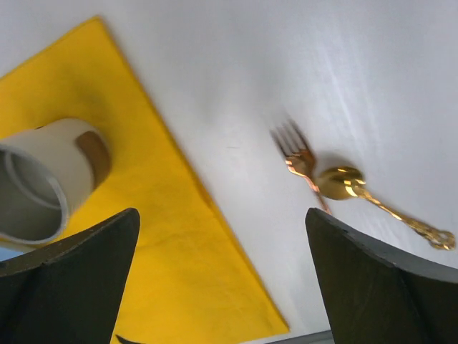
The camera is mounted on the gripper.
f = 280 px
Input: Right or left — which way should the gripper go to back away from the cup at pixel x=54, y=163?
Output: right
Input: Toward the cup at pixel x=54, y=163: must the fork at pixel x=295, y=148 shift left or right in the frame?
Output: left
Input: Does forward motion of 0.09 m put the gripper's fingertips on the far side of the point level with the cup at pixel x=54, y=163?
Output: yes
